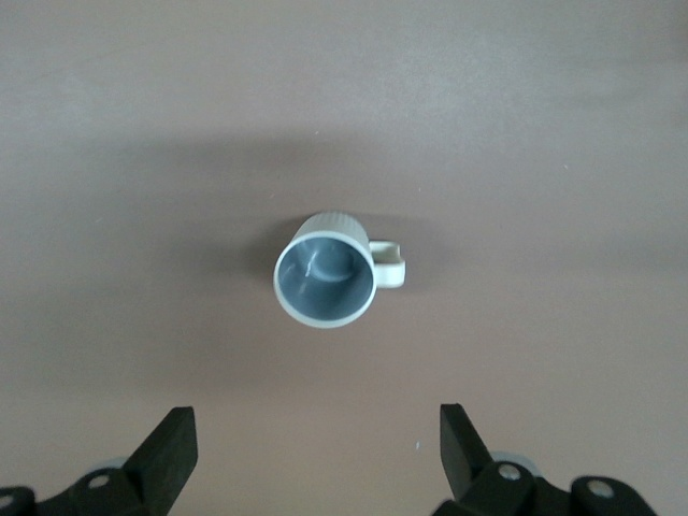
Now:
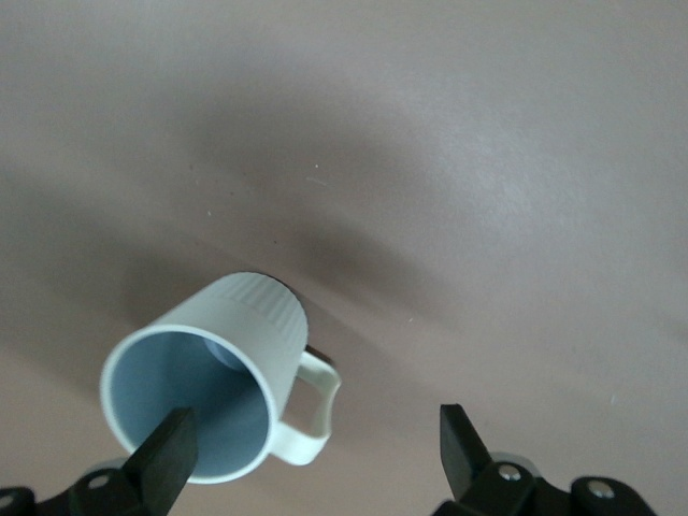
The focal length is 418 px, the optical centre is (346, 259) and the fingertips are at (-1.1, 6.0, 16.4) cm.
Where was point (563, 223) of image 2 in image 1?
[472, 80]
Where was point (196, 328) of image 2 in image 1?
[310, 233]
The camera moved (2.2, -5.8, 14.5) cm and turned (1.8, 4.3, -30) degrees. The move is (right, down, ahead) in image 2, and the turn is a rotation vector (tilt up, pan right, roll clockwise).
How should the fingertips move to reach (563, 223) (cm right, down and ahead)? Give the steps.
Match in image 1: (472, 80)
Lens distortion: small
Without the rotation = (472, 80) rotated by (-1.8, -4.3, 30) degrees = (505, 175)
Disparity in x = 505 − 563 = -58 px
Pixels from centre = 505 − 346 = 159 px
Depth = (focal length × move right − pixels from centre × move ahead) / disparity = (418 × 2.2 − 159 × 14.5) / (-58) = (919.6 − 2305.5) / (-58) = -1385.9 / (-58) = 23.9 cm
Right of the camera = (x − centre x) × depth / focal length = (563 − 346) × 23.9 / 418 = 12.4 cm
Down from the camera = (y − centre y) × depth / focal length = (223 − 259) × 23.9 / 418 = -2.1 cm
From the fingertips = (right, down, depth) − fingertips = (12.4, -2.1, 23.9) − (-1.1, 6.0, 16.4) = (13.5, -8.1, 7.5) cm
Between the fingers? no
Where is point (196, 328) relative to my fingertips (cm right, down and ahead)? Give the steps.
Match in image 1: (310, 233)
Lens distortion: small
Without the rotation = (310, 233) rotated by (-1.8, -4.3, 30) degrees = (294, 223)
Disparity in y = 223 − 328 = -105 px
Pixels from centre = 223 − 259 = -36 px
Depth = (focal length × move down − pixels from centre × move ahead) / disparity = (418 × (-5.8) − (-36) × 14.5) / (-105) = (-2424.4 − (-522)) / (-105) = -1902.4 / (-105) = 18.1 cm
Right of the camera = (x − centre x) × depth / focal length = (196 − 346) × 18.1 / 418 = -6.5 cm
Down from the camera = (y − centre y) × depth / focal length = (328 − 259) × 18.1 / 418 = 3.0 cm
From the fingertips = (right, down, depth) − fingertips = (-6.5, 3.0, 18.1) − (-1.1, 6.0, 16.4) = (-5.4, -3.0, 1.7) cm
Between the fingers? no
